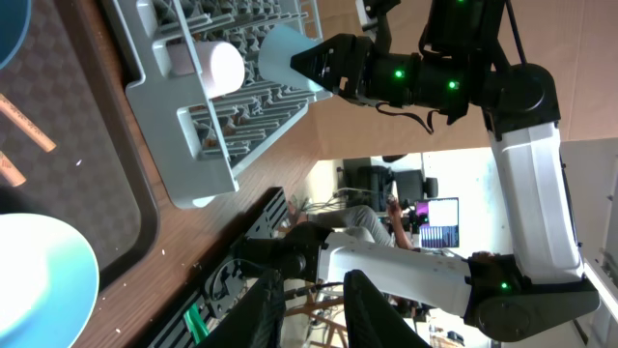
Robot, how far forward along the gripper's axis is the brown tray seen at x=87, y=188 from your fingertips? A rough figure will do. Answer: 8 in
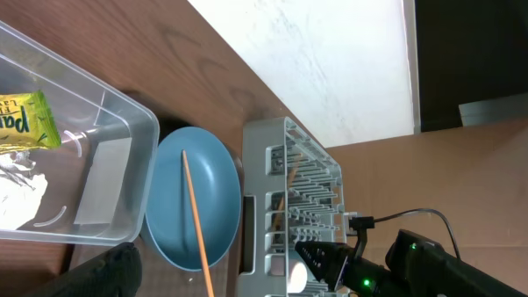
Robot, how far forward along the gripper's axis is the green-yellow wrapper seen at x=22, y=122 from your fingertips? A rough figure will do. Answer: 6 in
